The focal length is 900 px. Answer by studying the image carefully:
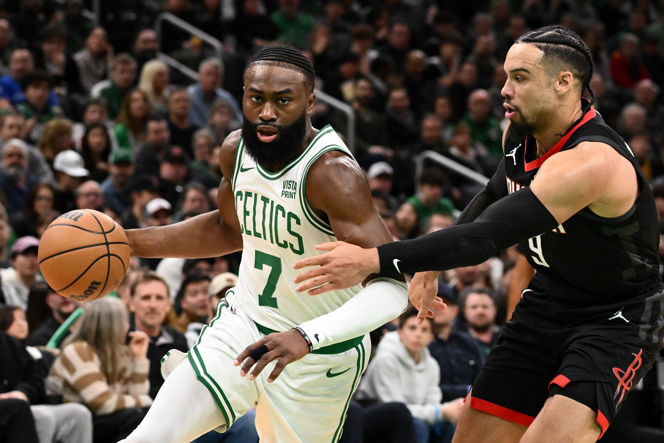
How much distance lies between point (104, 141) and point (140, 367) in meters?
4.09

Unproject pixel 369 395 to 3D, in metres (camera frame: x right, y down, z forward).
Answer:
(0.29, 1.35, 6.96)

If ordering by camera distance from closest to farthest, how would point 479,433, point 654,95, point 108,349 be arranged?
point 479,433
point 108,349
point 654,95

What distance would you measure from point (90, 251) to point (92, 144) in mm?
5921

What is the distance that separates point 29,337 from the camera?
23.3 feet

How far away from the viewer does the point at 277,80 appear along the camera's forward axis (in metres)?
4.00

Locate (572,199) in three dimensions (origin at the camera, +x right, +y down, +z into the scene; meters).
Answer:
(0.92, -0.08, 3.43)

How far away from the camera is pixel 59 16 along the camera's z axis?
468 inches

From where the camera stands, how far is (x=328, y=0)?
47.5 ft

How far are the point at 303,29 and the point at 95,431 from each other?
8.85 meters

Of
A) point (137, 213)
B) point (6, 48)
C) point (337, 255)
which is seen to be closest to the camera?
point (337, 255)

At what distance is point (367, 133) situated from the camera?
1191cm

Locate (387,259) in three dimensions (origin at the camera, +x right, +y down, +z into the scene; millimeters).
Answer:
(206, 142, 3338)

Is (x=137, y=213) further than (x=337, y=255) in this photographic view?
Yes

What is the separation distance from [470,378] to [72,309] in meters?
3.25

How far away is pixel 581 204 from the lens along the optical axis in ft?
11.3

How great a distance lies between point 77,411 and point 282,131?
2867 millimetres

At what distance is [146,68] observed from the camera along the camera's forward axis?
35.9ft

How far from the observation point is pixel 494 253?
3.42m

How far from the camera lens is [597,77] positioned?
46.7ft

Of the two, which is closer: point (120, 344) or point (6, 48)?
point (120, 344)

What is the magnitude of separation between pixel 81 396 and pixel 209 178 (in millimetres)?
4062
